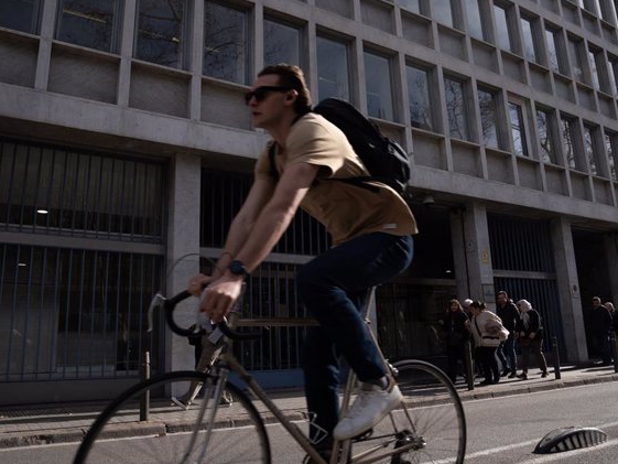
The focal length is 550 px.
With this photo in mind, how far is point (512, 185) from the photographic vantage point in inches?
630

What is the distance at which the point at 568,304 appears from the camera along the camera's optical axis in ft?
56.0

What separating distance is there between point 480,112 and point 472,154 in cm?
170

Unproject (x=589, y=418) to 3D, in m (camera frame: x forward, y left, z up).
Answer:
(6.17, -3.14, -2.08)

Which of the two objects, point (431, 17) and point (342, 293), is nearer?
point (342, 293)

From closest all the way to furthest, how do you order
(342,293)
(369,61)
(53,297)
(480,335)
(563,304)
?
(342,293)
(53,297)
(480,335)
(369,61)
(563,304)

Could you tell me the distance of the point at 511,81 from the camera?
56.7ft

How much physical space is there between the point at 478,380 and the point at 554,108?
10.6m

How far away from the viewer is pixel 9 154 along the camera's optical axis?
9765 millimetres

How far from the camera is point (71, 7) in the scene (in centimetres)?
1051

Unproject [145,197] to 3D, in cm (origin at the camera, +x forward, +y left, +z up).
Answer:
(1102, 329, 69)

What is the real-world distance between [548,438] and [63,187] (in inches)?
352

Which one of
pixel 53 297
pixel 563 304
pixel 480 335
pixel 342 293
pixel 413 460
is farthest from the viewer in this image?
pixel 563 304

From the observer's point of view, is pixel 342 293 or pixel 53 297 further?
pixel 53 297

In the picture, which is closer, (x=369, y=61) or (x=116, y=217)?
(x=116, y=217)

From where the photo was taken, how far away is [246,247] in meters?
2.01

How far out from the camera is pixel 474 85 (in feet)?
53.0

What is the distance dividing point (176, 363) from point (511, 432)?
6497mm

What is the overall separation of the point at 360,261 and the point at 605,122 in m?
21.3

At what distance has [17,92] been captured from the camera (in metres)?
9.22

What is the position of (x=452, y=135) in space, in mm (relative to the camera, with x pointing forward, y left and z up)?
(15538, -4045, 2739)

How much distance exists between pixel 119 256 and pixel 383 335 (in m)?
8.54

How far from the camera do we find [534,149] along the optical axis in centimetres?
1724
